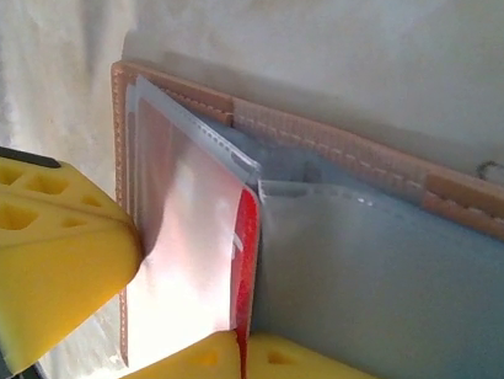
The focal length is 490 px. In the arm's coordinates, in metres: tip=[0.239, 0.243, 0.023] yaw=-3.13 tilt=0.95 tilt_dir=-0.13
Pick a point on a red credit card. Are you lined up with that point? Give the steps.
Red credit card: at (247, 233)
Where the gripper would land if lowered straight down: (278, 340)
Error right in the picture ≈ -0.003 m
Error up in the picture ≈ 0.024 m
Picture right, in the arm's axes = (cos(yaw), sin(yaw)) = (cos(-3.13), sin(-3.13)) = (-1.000, -0.012)
Picture up, in the arm's axes = (-sin(yaw), cos(yaw)) = (0.012, -1.000)
Move = error right × picture right + error up × picture up = -0.003 × (-1.000, -0.012) + 0.024 × (0.012, -1.000) = (0.003, -0.024) m
Target = tip + move = (0.239, 0.243) + (0.003, -0.024) = (0.242, 0.219) m
Length of the move = √(0.003² + (-0.024)²) = 0.024 m
Lined up (within 0.02 m)? 0.024 ≥ 0.02, so no
